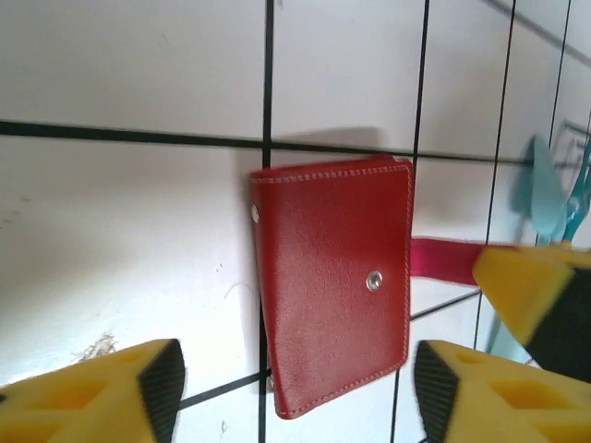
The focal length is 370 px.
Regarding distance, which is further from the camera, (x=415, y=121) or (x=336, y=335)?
(x=415, y=121)

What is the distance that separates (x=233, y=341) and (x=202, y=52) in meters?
0.111

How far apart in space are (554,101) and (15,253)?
39.1cm

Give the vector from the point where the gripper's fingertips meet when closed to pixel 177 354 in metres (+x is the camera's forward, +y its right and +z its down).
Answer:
(-0.004, -0.030, -0.002)

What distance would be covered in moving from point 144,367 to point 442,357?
0.063m

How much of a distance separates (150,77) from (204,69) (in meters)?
0.019

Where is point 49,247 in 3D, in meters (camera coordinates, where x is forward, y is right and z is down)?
(0.106, -0.072, 0.007)

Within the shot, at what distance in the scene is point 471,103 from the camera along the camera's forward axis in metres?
0.234

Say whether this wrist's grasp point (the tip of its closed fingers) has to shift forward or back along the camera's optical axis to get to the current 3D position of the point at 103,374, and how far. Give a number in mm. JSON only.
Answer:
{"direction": "back", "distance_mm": 22}

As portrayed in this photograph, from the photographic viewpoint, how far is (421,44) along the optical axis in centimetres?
19.5

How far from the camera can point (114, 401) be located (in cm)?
6.2

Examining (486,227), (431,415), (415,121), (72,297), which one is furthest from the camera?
(486,227)

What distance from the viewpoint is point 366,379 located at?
182 mm

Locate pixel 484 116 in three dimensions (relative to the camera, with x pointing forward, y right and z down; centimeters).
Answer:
(24.6, 13.0, -7.3)

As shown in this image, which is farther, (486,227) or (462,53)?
(486,227)

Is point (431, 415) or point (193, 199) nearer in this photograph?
point (431, 415)

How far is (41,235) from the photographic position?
0.344ft

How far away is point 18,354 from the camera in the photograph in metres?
0.106

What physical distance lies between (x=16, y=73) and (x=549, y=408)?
0.143m

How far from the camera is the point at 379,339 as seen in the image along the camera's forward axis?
0.181 m

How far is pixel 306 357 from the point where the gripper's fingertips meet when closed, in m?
0.070

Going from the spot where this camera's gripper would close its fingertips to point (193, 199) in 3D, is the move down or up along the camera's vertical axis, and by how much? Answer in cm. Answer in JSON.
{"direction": "up", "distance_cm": 4.3}

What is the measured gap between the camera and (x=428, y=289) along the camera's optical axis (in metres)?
0.234

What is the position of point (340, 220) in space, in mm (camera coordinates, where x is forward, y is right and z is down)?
(154, 20, -1)

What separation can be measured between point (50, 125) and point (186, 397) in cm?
10.6

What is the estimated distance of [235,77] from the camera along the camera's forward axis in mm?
134

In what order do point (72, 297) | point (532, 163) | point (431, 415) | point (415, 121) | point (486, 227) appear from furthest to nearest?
point (532, 163) > point (486, 227) > point (415, 121) > point (72, 297) > point (431, 415)
